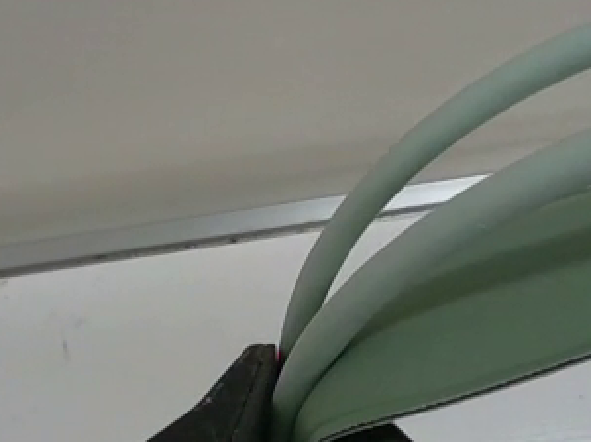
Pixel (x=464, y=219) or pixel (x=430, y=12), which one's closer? pixel (x=464, y=219)
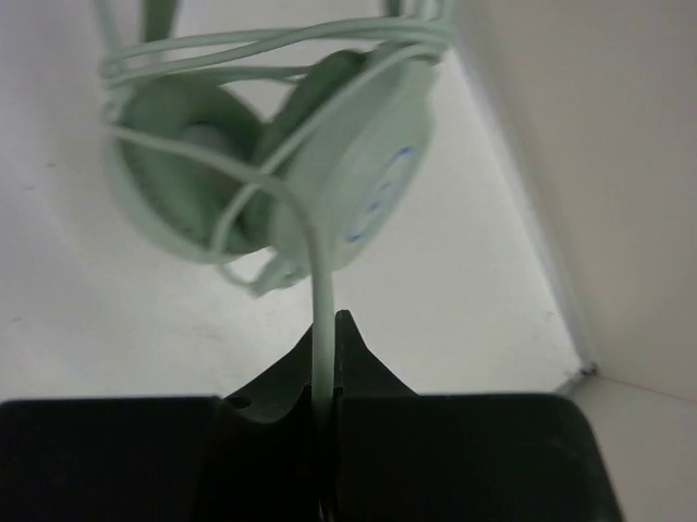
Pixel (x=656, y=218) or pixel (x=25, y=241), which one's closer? pixel (x=25, y=241)
